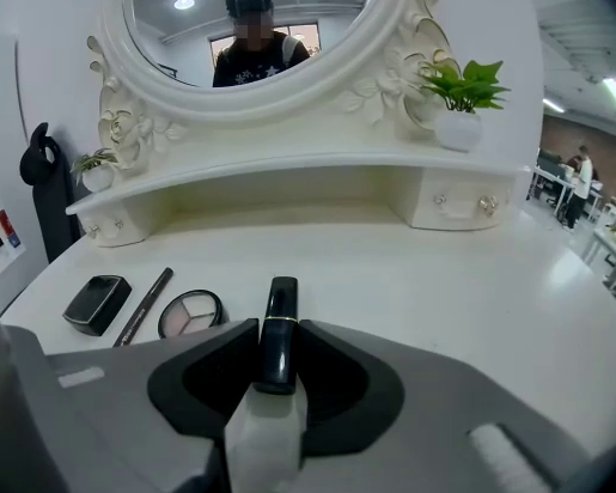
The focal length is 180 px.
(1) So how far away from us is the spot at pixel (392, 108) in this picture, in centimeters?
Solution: Somewhere near 21.2 cm.
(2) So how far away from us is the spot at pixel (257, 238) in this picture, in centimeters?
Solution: Somewhere near 20.9 cm.
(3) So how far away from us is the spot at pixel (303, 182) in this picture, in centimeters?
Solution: Somewhere near 26.8 cm.
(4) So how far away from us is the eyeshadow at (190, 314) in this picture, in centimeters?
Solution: Somewhere near 10.5 cm.
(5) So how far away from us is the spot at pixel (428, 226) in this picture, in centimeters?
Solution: Somewhere near 20.2 cm.
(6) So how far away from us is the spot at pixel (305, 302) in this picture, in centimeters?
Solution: Somewhere near 13.7 cm.
